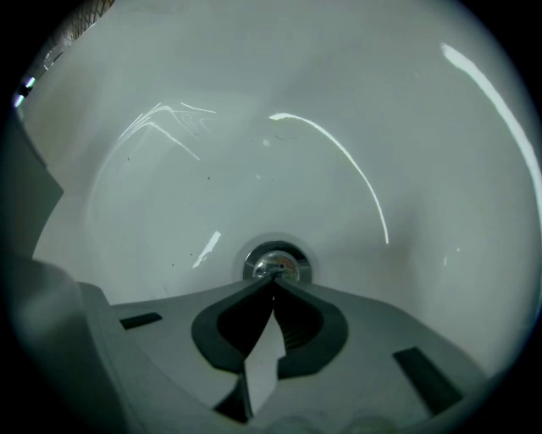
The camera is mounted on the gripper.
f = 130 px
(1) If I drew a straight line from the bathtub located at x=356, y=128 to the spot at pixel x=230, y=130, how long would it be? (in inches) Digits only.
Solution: 6.8
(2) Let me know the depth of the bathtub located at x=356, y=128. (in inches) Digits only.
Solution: 5.1
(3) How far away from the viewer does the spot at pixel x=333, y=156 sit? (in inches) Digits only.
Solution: 5.4
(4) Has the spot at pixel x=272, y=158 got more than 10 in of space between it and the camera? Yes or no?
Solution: No.
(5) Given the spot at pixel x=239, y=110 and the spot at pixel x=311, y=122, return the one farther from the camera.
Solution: spot at pixel x=239, y=110
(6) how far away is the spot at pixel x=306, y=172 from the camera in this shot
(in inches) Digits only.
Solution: 5.8
